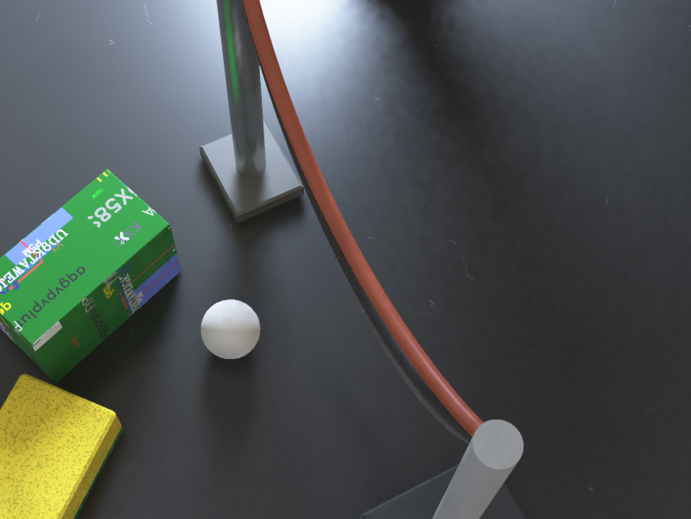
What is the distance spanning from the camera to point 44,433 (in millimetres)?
727

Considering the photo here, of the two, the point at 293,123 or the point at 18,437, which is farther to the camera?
the point at 18,437

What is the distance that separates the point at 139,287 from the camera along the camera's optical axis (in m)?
0.781

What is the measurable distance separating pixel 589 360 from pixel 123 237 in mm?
351

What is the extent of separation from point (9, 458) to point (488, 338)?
350 millimetres

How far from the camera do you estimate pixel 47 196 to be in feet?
2.771

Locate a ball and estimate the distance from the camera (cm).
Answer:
(230, 329), 75.8 cm

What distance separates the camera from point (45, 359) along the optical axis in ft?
2.425

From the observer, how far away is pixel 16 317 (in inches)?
28.26

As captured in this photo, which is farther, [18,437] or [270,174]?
[270,174]

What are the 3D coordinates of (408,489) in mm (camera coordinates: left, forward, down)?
(-44, 755, 161)

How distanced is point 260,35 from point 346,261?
0.148 meters

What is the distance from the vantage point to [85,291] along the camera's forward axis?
72.8cm

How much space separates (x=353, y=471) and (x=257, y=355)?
0.111 meters

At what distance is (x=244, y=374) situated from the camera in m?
0.787

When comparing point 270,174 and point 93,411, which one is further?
point 270,174

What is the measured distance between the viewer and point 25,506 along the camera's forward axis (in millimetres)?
705

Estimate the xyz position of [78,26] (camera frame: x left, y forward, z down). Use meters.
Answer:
(0.227, 0.916, -0.198)
